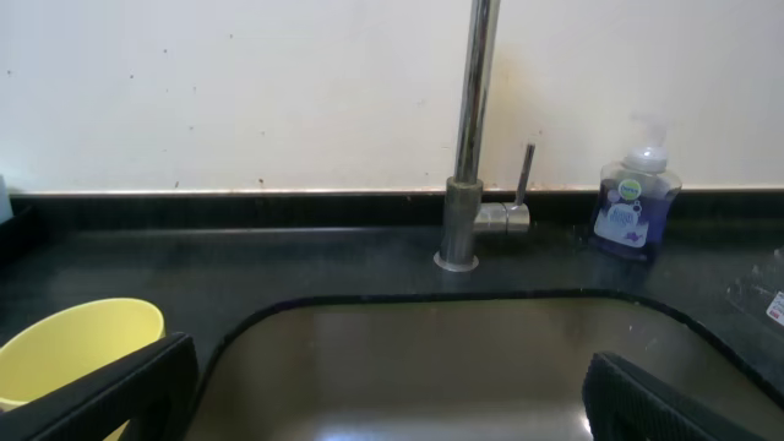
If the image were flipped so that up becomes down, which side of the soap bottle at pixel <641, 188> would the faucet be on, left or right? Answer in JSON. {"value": "left"}
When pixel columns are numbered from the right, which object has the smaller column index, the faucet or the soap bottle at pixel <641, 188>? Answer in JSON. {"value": "the soap bottle"}
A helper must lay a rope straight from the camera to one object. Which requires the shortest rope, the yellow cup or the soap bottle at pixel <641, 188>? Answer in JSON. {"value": "the yellow cup"}
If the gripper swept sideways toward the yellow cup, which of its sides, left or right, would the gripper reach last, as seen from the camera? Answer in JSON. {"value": "left"}
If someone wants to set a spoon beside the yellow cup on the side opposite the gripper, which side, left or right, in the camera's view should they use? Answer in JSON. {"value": "left"}
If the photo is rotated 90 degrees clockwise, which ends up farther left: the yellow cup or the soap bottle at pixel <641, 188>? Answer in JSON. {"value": "the yellow cup"}
